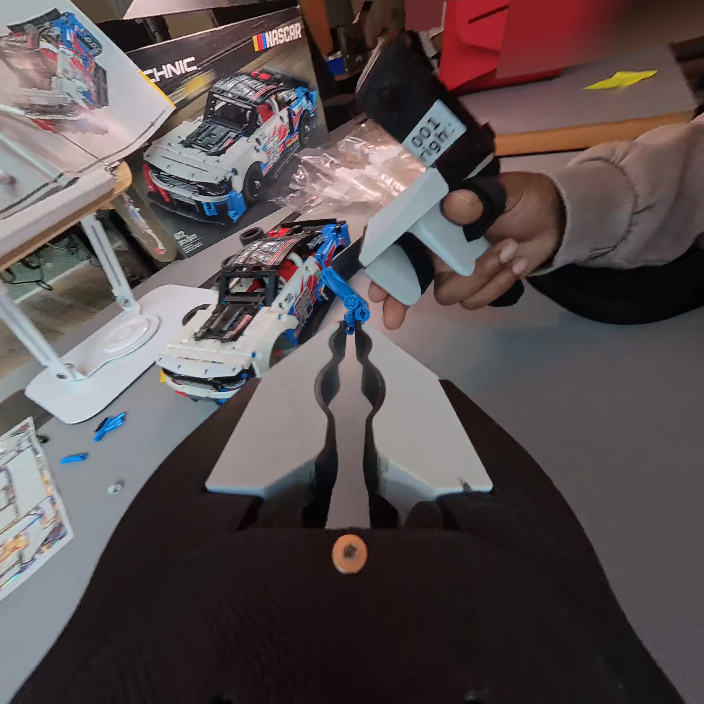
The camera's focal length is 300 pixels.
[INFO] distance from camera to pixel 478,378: 234 millimetres
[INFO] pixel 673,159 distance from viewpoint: 200 millimetres
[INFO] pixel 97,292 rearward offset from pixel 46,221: 2144 millimetres
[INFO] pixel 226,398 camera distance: 249 millimetres
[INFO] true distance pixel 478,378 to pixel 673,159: 194 millimetres
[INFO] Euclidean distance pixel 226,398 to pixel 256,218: 474 millimetres
